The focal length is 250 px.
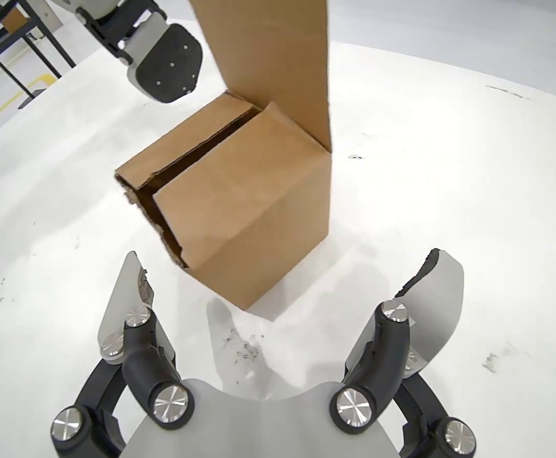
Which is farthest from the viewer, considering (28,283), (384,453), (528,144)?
(28,283)

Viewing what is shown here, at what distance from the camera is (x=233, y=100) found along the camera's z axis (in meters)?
0.14

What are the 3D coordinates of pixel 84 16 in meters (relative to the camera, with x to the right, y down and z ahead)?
(-0.123, -0.136, 0.148)

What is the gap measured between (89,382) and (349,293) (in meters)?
0.13

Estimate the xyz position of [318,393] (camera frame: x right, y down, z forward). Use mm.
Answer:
(9, 41, 60)

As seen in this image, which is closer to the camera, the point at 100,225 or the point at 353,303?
the point at 353,303

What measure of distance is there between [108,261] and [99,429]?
0.18 meters

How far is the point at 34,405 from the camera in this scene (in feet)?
0.52

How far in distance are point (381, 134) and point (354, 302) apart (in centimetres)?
14.5

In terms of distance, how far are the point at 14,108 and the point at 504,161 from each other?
3254 mm

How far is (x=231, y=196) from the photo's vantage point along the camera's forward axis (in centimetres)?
11.2

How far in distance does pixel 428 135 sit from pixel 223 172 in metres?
0.18

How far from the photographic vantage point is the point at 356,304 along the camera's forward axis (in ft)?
0.50

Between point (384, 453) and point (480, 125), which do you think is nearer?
point (384, 453)

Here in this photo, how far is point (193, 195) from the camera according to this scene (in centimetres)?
11.5

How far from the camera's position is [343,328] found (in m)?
0.15

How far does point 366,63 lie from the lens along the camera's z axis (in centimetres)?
26.2

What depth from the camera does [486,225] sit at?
0.16m

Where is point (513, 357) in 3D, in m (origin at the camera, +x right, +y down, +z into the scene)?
(0.124, 0.068, 0.122)

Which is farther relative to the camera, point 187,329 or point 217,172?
point 187,329

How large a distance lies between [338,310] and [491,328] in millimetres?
85

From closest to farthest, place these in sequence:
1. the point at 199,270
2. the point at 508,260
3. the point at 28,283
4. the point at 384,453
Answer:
the point at 384,453 → the point at 199,270 → the point at 508,260 → the point at 28,283

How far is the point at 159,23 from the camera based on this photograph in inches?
6.77
